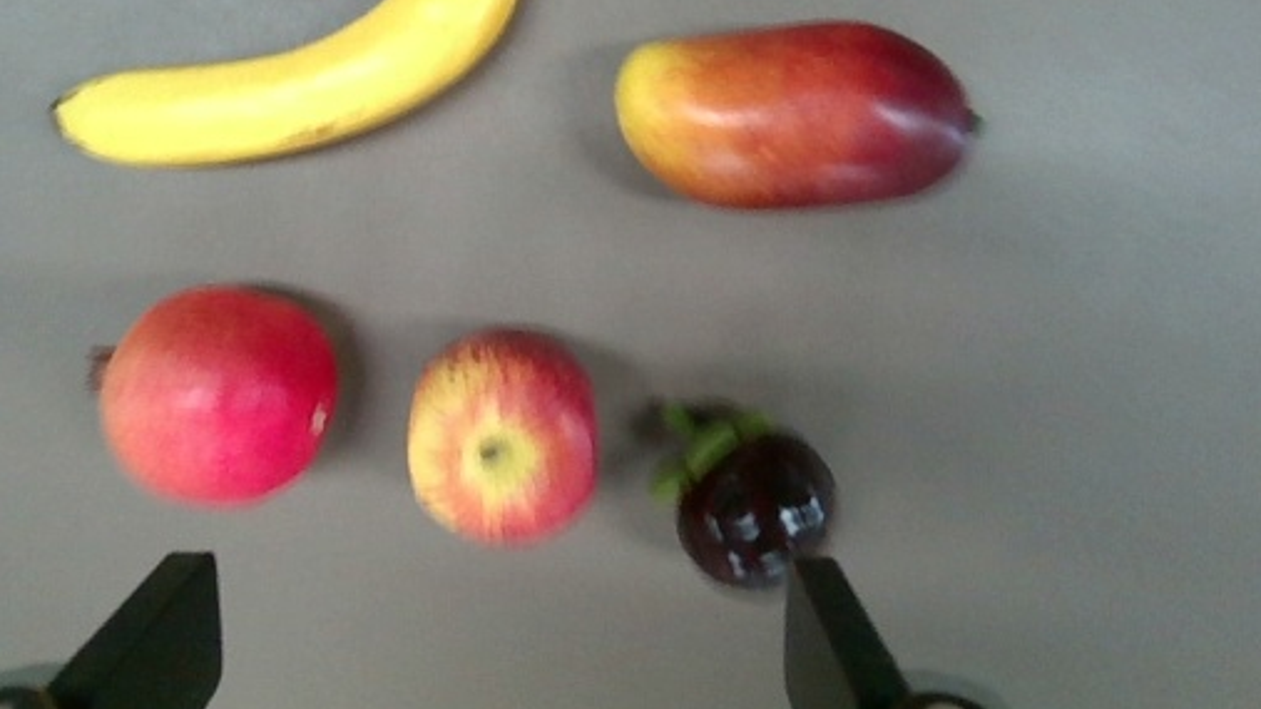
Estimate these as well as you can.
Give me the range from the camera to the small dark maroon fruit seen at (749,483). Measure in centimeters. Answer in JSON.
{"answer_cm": 34.0}
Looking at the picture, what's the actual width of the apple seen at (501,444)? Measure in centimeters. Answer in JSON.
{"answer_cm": 6.3}
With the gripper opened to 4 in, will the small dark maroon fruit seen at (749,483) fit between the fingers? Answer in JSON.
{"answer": true}
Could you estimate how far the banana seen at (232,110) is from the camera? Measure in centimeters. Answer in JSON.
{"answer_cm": 33.4}
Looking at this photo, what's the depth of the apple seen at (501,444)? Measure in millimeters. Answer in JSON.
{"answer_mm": 320}
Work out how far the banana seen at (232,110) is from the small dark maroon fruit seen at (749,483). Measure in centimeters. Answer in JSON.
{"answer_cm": 22.3}
